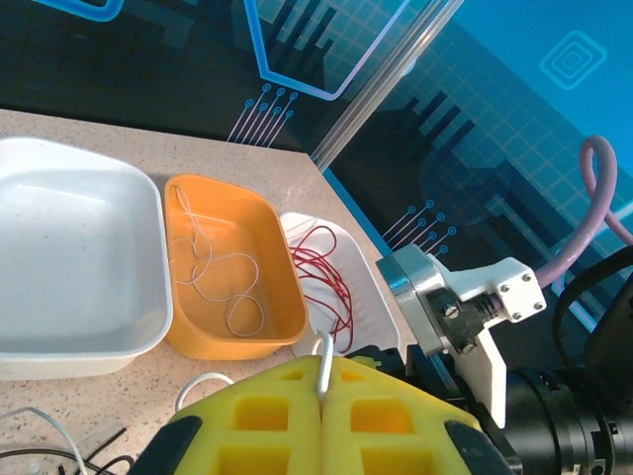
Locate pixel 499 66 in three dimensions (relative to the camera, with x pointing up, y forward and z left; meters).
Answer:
(0.316, 0.709, -0.341)

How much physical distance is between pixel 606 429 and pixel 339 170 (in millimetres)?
830

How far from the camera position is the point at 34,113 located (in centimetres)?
50.5

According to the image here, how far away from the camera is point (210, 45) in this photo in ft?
1.876

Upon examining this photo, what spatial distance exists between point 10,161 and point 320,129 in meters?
0.624

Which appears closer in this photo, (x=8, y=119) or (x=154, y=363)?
(x=154, y=363)

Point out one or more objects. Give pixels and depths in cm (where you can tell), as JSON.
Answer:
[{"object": "orange tray", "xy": [282, 246], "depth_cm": 52.1}, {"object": "white wire", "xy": [232, 277]}]

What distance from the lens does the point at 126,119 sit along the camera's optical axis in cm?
59.1

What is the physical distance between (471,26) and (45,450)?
878mm

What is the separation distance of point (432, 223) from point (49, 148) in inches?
26.53

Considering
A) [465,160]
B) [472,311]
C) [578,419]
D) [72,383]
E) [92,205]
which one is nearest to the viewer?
[472,311]

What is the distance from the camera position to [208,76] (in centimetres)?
61.3

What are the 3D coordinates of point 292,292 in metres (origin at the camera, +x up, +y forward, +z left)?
(-0.069, 0.483, 0.030)

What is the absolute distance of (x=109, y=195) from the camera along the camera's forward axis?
460 mm

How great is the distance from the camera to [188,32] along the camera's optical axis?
53.8cm

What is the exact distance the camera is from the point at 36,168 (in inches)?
16.03

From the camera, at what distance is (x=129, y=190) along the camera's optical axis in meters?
0.458

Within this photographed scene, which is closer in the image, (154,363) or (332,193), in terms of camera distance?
(154,363)
